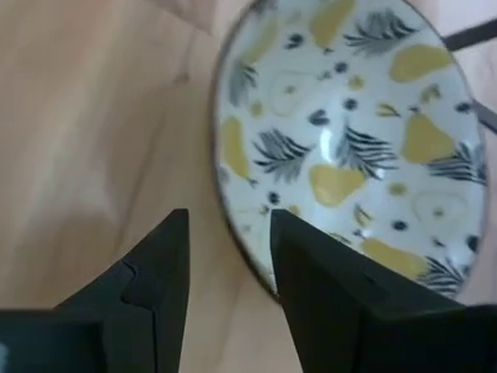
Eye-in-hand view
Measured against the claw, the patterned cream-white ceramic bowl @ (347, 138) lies right.
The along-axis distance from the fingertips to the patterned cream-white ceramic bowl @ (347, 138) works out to 7.3 cm.
